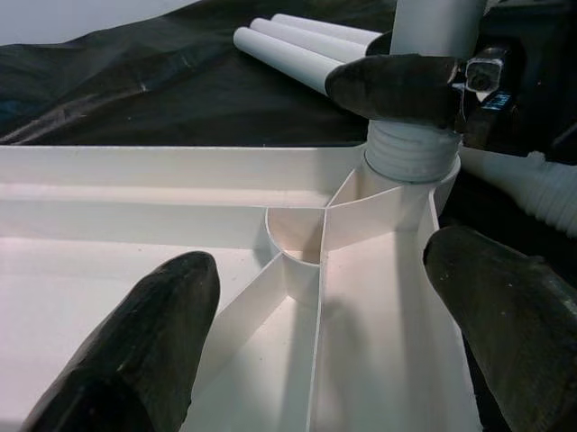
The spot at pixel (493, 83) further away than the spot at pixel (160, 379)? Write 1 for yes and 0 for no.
1
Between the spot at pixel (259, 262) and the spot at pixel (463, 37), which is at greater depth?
spot at pixel (259, 262)
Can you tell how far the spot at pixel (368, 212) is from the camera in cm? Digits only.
19.0
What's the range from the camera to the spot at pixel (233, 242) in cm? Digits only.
20.5
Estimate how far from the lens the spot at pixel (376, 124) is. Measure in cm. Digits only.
18.5
